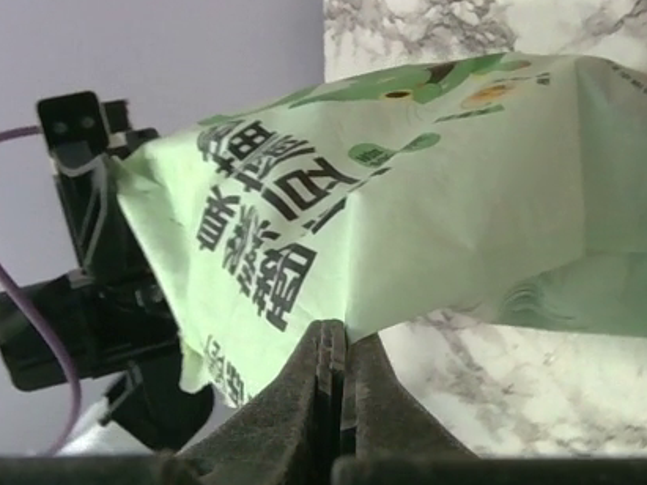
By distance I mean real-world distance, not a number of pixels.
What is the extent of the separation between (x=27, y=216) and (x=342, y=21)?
14.96 inches

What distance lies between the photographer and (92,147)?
0.402 meters

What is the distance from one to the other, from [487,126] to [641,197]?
6.4 centimetres

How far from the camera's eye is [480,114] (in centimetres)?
19.5

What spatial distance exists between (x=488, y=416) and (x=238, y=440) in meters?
0.408

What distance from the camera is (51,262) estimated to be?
29.29 inches

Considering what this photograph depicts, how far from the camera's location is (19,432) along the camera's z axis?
770 mm

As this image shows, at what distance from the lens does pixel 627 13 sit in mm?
309

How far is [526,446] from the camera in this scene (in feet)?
1.374

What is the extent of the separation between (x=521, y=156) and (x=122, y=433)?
1.266 ft

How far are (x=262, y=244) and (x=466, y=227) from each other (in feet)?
0.183

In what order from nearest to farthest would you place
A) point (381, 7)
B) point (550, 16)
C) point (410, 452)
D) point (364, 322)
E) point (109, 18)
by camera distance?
point (410, 452), point (364, 322), point (550, 16), point (381, 7), point (109, 18)

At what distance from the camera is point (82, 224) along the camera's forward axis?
0.404 meters

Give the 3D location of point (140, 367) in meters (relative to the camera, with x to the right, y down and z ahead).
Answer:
(-0.124, 0.086, 0.478)

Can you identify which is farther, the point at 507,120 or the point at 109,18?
the point at 109,18

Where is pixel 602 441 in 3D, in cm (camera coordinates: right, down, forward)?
(14.8, 10.6, 35.0)

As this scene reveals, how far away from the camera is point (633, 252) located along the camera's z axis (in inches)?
8.72

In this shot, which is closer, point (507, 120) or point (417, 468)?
point (417, 468)

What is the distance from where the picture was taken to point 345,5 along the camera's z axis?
657 millimetres

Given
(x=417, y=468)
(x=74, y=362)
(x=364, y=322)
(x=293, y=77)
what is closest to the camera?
(x=417, y=468)

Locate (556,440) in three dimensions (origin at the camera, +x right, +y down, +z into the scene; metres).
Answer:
(0.137, 0.116, 0.389)

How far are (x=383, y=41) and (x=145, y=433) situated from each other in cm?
36.4

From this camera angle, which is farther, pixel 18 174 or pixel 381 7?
pixel 18 174
